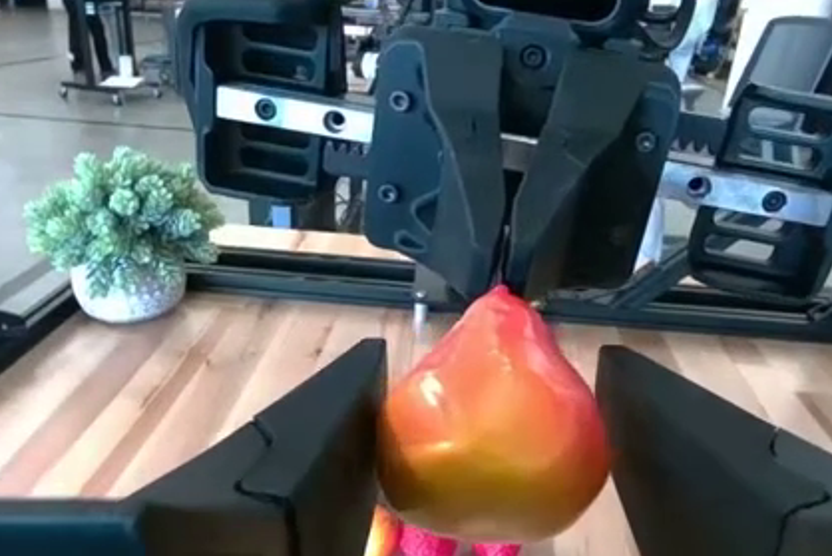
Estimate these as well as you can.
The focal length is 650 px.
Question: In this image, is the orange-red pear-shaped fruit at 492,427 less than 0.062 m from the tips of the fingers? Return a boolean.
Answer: True

